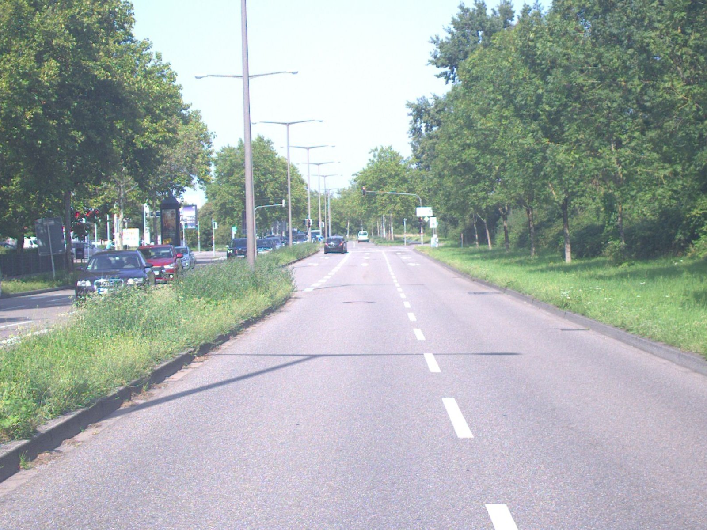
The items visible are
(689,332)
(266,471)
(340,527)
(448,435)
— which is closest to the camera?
(340,527)

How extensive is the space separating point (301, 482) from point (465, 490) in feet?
3.47

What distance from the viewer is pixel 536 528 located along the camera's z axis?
319 inches

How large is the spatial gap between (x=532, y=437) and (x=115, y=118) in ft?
169

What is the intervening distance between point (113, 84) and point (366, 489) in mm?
53348

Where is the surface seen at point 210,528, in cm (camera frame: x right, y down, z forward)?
(-76, 139, 806)

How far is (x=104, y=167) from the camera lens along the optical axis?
7650 cm

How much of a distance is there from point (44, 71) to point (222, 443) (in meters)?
46.1

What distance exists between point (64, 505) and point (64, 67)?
48.2m

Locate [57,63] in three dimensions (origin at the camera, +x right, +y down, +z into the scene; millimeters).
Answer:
(-11427, -7719, 58285)

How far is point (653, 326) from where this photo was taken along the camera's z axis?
2243 cm

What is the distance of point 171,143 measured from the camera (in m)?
74.2

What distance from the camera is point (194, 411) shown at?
13.7 meters

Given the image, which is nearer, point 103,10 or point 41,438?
point 41,438

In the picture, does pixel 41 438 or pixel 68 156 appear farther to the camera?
pixel 68 156

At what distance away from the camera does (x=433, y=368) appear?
1839 centimetres

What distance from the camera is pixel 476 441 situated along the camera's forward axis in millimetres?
11681

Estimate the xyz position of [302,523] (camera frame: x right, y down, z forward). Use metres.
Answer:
(-0.28, 1.39, 8.17)

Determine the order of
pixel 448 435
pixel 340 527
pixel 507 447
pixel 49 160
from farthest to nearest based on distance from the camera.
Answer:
pixel 49 160, pixel 448 435, pixel 507 447, pixel 340 527

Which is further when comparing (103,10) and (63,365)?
(103,10)

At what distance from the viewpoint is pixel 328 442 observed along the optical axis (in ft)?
38.0

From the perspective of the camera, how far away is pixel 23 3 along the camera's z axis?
56169 millimetres

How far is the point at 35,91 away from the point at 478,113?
66.6 feet
